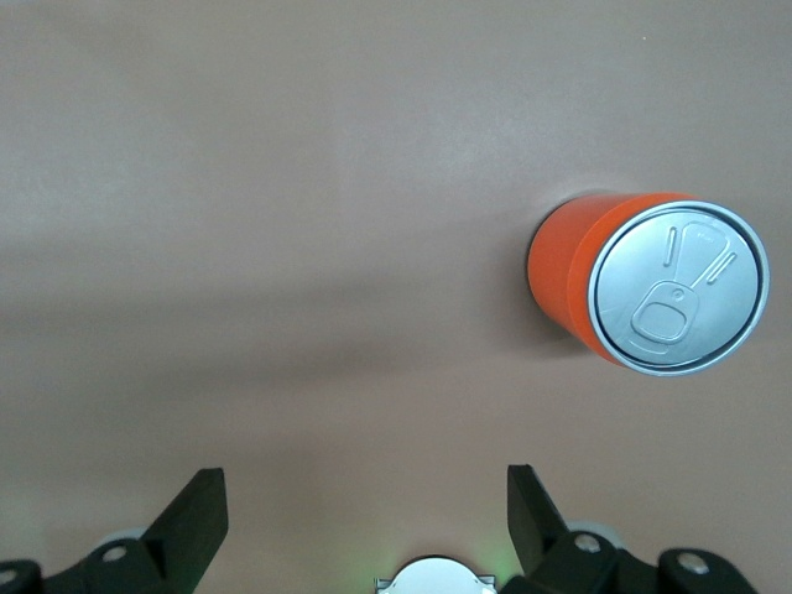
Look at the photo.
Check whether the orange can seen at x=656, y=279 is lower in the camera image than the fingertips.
No.
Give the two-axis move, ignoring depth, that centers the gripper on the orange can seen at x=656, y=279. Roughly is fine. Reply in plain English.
To point right at the orange can seen at x=656, y=279, I need to shift 248 mm right and 46 mm up.
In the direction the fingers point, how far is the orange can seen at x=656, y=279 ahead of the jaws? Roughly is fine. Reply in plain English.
Projected onto the approach axis, the distance from the fingertips to the orange can seen at x=656, y=279 comes to 274 mm.
